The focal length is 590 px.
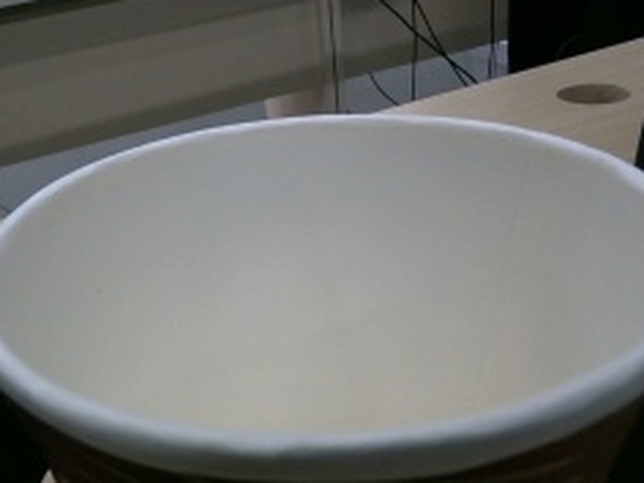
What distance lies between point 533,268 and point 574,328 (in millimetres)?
12

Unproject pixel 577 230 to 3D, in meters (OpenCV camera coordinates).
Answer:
(0.035, -0.001, 0.086)

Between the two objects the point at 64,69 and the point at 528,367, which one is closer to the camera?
the point at 528,367

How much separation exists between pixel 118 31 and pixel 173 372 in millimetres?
1512

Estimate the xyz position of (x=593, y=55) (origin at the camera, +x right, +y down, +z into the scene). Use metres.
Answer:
(0.239, -0.164, 0.561)

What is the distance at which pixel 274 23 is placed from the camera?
1596 millimetres

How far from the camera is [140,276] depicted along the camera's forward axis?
3.80 inches

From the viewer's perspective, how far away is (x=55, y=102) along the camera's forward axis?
1440 millimetres

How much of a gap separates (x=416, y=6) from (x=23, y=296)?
1765 millimetres

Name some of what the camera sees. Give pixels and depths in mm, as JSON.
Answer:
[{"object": "cup", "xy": [339, 358], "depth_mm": 113}]

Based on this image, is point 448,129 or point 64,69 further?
point 64,69

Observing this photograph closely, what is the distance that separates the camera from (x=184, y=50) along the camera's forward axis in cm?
152.5

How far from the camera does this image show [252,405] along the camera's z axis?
0.370 ft

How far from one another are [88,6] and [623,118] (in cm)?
130.7

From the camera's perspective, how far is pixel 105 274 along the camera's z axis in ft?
0.297

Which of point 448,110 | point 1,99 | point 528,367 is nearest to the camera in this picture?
point 528,367

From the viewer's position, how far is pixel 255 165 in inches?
4.14

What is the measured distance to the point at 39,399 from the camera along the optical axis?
1.90 inches
